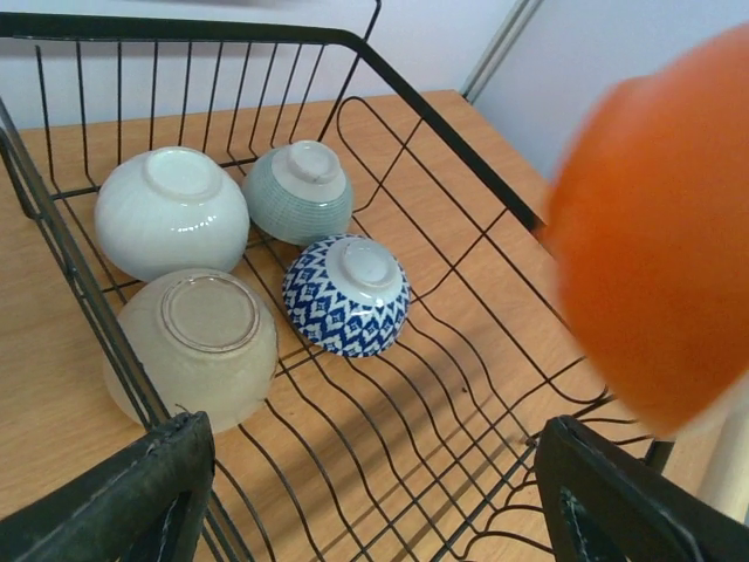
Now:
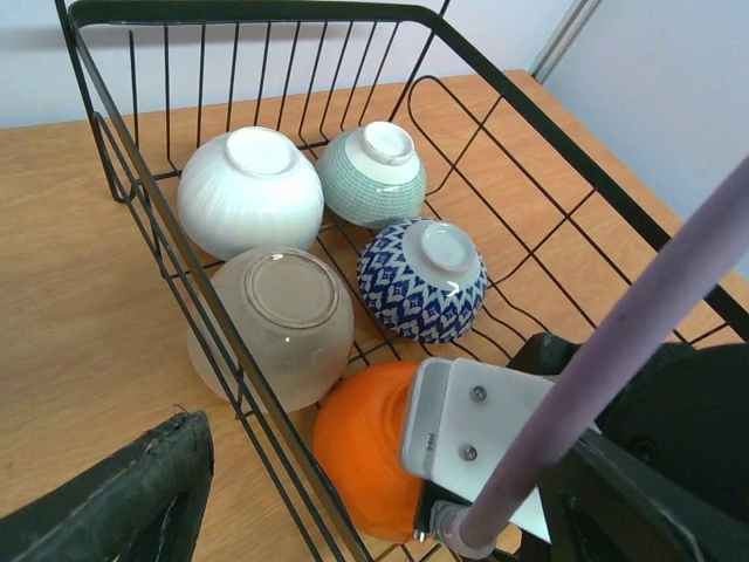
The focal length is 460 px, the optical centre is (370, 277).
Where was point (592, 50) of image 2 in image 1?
[512, 75]
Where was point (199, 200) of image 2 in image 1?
[116, 221]
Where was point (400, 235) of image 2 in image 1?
[324, 252]
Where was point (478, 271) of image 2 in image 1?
[399, 286]
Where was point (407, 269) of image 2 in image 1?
[330, 286]
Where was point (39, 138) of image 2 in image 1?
out of view
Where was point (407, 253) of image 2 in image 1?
[330, 270]
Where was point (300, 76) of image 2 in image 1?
[226, 93]
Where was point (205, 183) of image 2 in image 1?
[122, 204]
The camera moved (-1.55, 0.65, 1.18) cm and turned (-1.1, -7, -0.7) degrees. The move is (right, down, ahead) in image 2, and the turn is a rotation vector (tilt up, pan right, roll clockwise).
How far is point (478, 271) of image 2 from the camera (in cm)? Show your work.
Same point in image 1: (399, 286)
Lens distortion: small
Without the rotation = (399, 286) rotated by (1.1, 7, 0.7) degrees = (456, 278)
Parallax in x = 456 - 478 = -22 px
Pixels from centre = 456 - 370 = 86 px
Depth = (focal length × move right - pixels from centre × move ahead) / parallax = (460 × (-1.55) - 86 × 1.18) / (-22) = (-713 - 101.48) / (-22) = -814.48 / (-22) = 37.0 cm
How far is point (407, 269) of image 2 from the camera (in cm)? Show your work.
Same point in image 1: (330, 286)
Lens distortion: small
Without the rotation = (330, 286) rotated by (1.1, 7, 0.7) degrees = (386, 277)
Parallax in x = 386 - 407 = -21 px
Pixels from centre = 386 - 370 = 16 px
Depth = (focal length × move right - pixels from centre × move ahead) / parallax = (460 × (-1.55) - 16 × 1.18) / (-21) = (-713 - 18.88) / (-21) = -731.88 / (-21) = 34.9 cm
